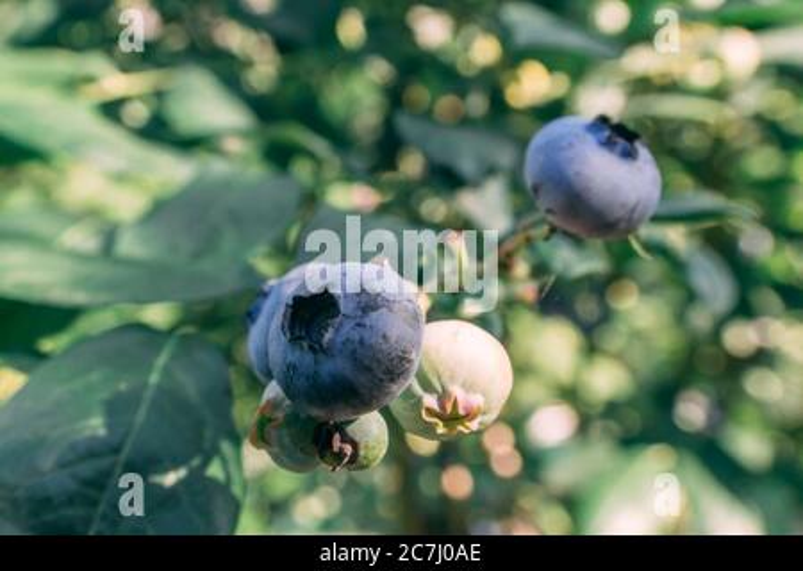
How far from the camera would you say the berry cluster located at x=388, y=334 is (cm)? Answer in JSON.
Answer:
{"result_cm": 14.0}
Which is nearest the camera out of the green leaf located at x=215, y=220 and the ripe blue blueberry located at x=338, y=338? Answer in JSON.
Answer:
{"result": "ripe blue blueberry"}
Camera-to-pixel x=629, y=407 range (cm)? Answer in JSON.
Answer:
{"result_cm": 29.2}
